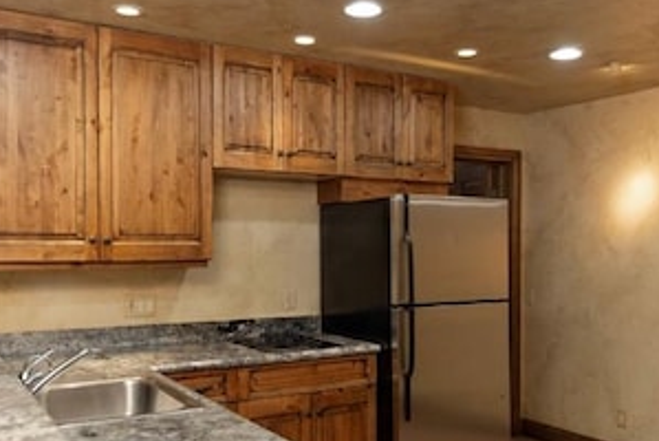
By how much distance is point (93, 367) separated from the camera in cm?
296

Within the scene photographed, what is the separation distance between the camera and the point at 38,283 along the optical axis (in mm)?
3334

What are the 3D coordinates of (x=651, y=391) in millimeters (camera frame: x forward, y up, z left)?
(4228, -1091, -2053)

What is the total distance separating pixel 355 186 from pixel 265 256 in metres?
0.67

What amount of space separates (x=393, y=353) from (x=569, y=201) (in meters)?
2.11

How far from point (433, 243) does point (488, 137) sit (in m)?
1.70

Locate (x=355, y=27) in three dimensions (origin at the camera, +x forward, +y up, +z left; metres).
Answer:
(3.15, 0.88, -0.13)

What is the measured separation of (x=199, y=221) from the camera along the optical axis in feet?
11.1

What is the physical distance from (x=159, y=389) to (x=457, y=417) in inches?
67.2

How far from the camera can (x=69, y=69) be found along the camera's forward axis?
308cm

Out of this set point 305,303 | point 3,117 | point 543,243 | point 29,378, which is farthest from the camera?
point 543,243

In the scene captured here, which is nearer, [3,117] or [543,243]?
[3,117]

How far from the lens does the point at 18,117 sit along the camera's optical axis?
2967mm

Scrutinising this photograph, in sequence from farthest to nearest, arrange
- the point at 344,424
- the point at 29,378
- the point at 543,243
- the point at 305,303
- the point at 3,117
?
1. the point at 543,243
2. the point at 305,303
3. the point at 344,424
4. the point at 3,117
5. the point at 29,378

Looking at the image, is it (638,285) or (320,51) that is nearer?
(320,51)

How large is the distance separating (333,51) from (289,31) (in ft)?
1.24

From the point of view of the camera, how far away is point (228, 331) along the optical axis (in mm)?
3802

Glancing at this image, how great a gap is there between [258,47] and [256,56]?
59mm

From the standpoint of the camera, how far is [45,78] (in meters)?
3.03

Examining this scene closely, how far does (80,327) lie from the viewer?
341 centimetres

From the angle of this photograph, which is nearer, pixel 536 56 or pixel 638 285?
pixel 536 56

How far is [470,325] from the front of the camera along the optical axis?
3.68 m

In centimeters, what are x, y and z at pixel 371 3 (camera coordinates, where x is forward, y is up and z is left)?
(283, 89, -18)
